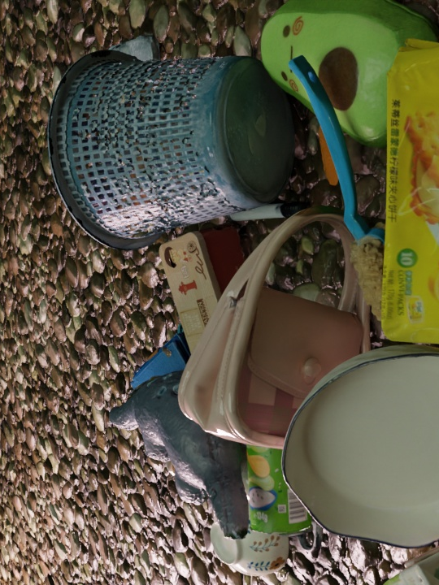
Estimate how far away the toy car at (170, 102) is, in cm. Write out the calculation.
Endpoints: (168, 75), (173, 134)
Physical size ≈ 7.6 cm
Size in pixels = √((173 − 168)² + (134 − 75)²) = 59 px
Focal length ≈ 750 px
Distance = focal length × physical size / size in pixels = 750 × 7.6 / 59 = 96.6 cm
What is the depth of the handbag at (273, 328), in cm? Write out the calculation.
Endpoints: (353, 238), (191, 419)
Physical size ≈ 23.1 cm
Size in pixels = √((353 − 191)² + (419 − 238)²) = 243 px
Distance = focal length × physical size / size in pixels = 750 × 23.1 / 243 = 71.3 cm
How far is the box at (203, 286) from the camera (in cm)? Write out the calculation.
Endpoints: (162, 243), (195, 346)
Physical size ≈ 13.1 cm
Size in pixels = √((195 − 162)² + (346 − 243)²) = 108 px
Distance = focal length × physical size / size in pixels = 750 × 13.1 / 108 = 91.0 cm
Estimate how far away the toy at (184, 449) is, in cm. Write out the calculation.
Endpoints: (123, 402), (247, 531)
Physical size ≈ 21.5 cm
Size in pixels = √((247 − 123)² + (531 − 402)²) = 179 px
Distance = focal length × physical size / size in pixels = 750 × 21.5 / 179 = 90.1 cm
